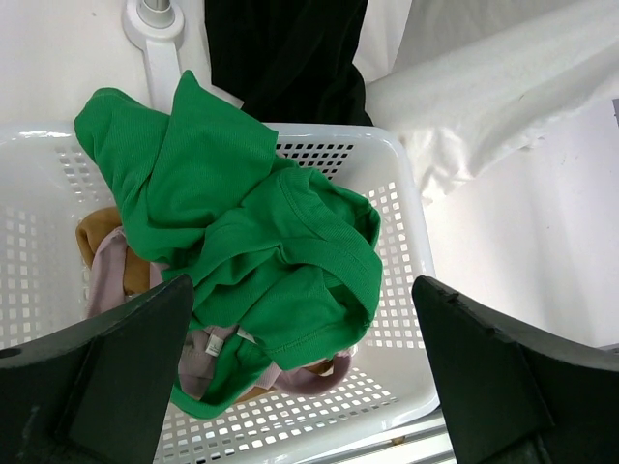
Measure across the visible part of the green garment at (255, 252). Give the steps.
Physical size ≈ 24.2 cm
Endpoints: (190, 72), (297, 366)
Size in the image = √((297 - 190)² + (366 - 72)²) = 313 px
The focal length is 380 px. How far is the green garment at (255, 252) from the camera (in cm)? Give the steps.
Distance = focal length · physical size / size in the image = 380 · 24.2 / 313 = 29.4 cm
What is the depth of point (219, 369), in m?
0.29
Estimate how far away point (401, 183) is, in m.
0.36
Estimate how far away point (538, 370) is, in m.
0.07
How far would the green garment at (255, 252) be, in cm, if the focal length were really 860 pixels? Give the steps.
Distance = focal length · physical size / size in the image = 860 · 24.2 / 313 = 66.5 cm
